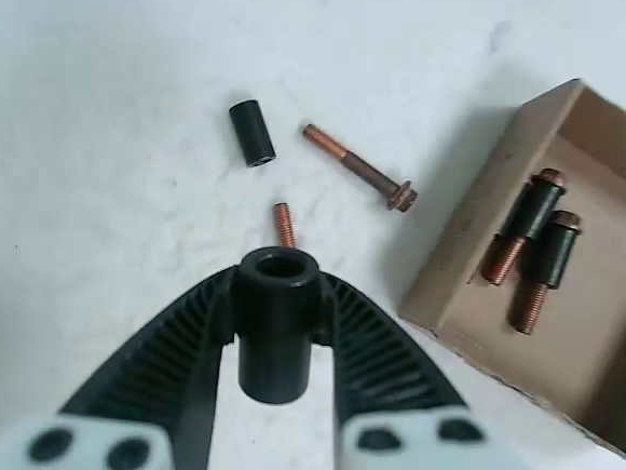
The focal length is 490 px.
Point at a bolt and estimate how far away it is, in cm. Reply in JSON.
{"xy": [357, 168], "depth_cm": 27.3}
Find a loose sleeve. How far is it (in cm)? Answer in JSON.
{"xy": [253, 134], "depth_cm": 26.2}
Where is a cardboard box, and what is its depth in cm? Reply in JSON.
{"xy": [474, 232], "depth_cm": 24.9}
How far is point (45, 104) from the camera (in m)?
0.267
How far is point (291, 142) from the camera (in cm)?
28.0
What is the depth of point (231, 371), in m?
0.268
